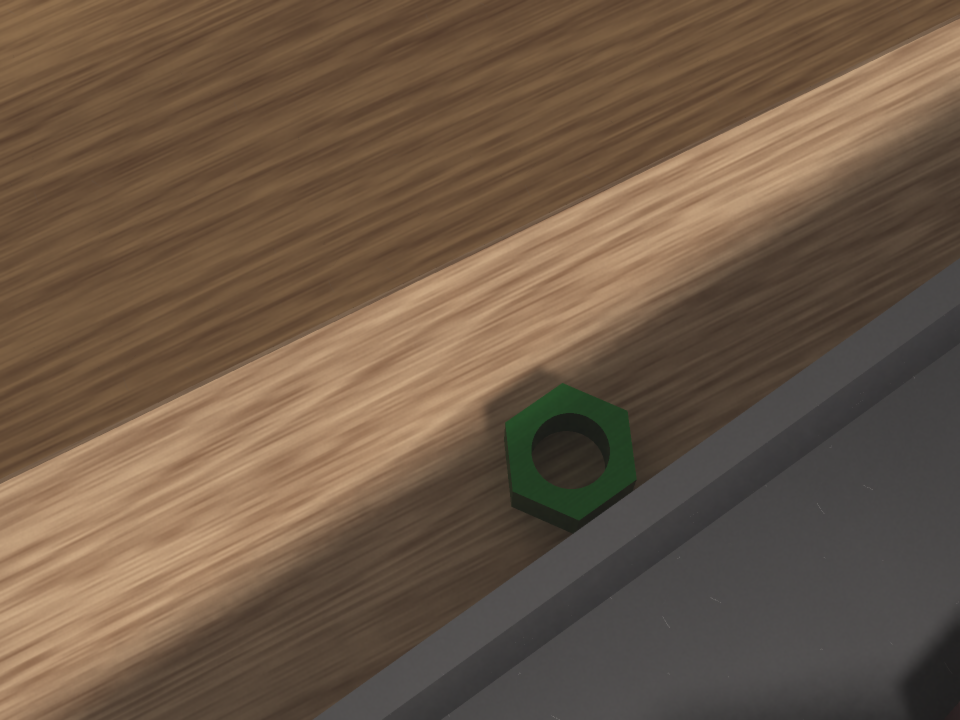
Checking: how far is the point at [883, 499] from my camera right now (millimetres)? Use a full sentence. Answer: The camera sees the point at [883, 499] at a depth of 445 millimetres.
When you look at this picture and think about how far things are from the camera, which would you say is nearer, the point at [60, 233] or the nut at [581, 420]? Use a full sentence. Answer: Between the nut at [581, 420] and the point at [60, 233], the nearer to the camera turns out to be the nut at [581, 420].
For the point at [182, 169] and the point at [857, 555], how much farther from the camera is the first (millimetres)? Use a full sentence. Answer: How much farther the point at [182, 169] is than the point at [857, 555] from the camera: 899 millimetres.
Need depth of the point at [469, 706] from the camera. Use millimetres. Use a full sentence. Answer: The point at [469, 706] lies at roughly 428 millimetres from the camera.
